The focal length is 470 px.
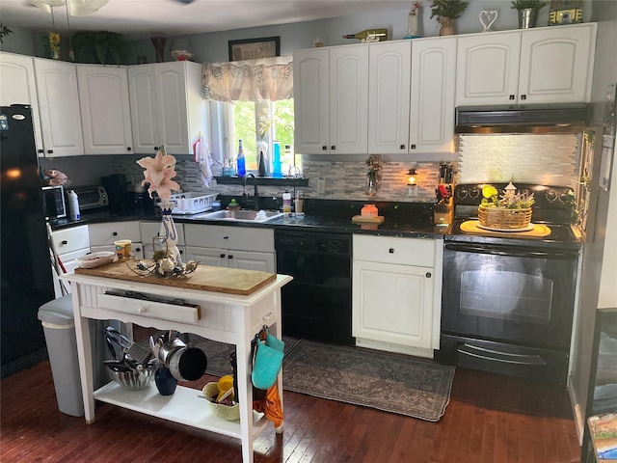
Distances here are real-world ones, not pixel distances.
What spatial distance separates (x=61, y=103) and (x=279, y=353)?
10.4ft

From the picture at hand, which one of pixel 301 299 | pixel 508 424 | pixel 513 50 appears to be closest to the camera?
pixel 508 424

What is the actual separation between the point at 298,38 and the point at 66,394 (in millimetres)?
3127

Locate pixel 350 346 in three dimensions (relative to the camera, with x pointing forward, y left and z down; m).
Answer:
(3.54, -0.31, 0.86)

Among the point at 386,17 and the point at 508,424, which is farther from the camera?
the point at 386,17

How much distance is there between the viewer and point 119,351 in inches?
109

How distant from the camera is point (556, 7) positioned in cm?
306

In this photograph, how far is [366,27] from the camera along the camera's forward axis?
3.73 meters

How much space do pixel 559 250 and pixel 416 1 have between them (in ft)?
6.61

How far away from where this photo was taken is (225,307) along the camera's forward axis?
83.7 inches

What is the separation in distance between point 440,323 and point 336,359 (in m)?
0.76

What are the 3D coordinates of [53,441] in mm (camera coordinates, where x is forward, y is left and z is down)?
(2498, 1344, 1105)

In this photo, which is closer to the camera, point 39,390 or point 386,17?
point 39,390

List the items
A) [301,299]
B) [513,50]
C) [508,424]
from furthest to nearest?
[301,299], [513,50], [508,424]

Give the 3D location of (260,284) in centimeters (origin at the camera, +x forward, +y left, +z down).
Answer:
(216, 22, 24)

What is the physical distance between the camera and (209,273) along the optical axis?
91.7 inches

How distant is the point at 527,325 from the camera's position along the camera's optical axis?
9.89 feet

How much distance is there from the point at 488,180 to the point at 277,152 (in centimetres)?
179

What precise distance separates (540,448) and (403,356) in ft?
3.71

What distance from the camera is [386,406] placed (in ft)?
9.05

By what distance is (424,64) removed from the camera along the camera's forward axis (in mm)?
3303

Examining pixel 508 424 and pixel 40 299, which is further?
pixel 40 299

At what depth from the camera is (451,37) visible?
3.21 meters
